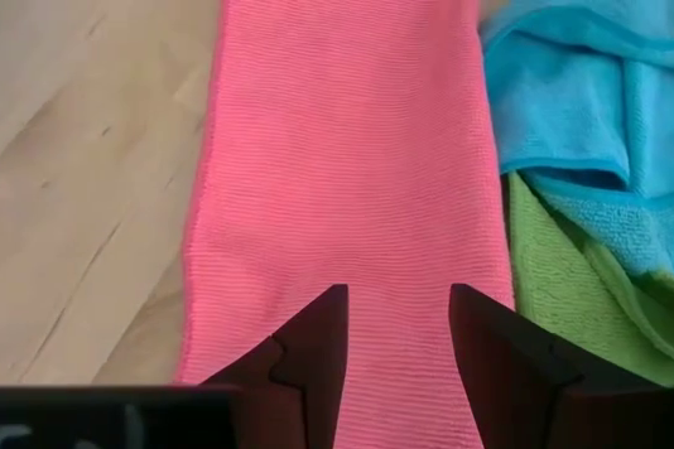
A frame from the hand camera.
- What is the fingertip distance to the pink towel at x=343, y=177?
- 10.3 centimetres
